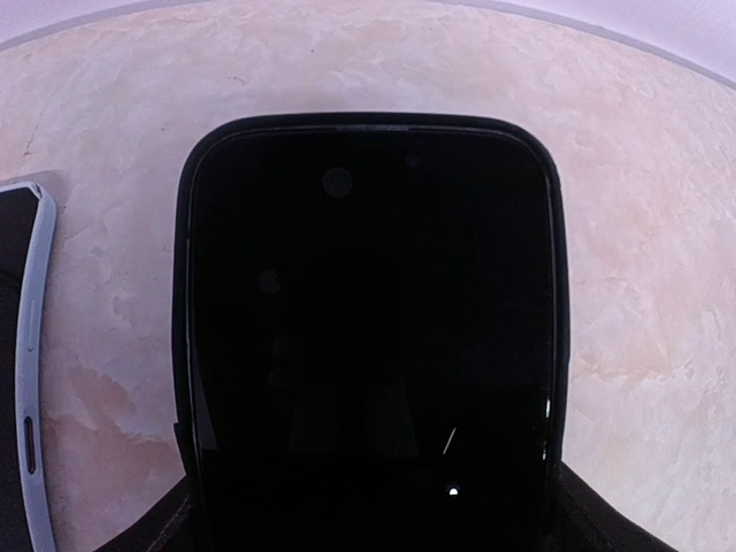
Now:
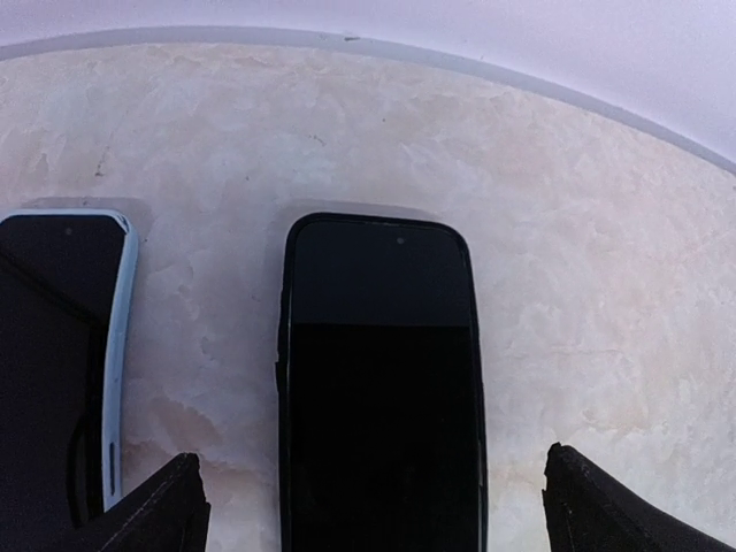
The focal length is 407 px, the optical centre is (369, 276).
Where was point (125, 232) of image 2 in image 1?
[39, 199]
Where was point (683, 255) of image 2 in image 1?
[689, 170]
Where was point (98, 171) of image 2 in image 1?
[26, 151]
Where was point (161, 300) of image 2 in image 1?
[77, 264]
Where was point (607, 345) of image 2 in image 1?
[605, 272]
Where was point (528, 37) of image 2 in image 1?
out of view
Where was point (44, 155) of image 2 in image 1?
out of view
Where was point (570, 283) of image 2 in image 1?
hidden
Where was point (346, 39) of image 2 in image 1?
out of view
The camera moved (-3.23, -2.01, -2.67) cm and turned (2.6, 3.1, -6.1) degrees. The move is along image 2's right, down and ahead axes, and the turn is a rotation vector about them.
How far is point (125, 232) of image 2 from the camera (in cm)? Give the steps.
Same point in image 1: (39, 199)
Lens distortion: too large to triangulate
Estimated depth ≈ 13.6 cm
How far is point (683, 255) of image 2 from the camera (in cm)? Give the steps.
Same point in image 1: (689, 170)
Lens distortion: too large to triangulate
Estimated depth ≈ 22.6 cm
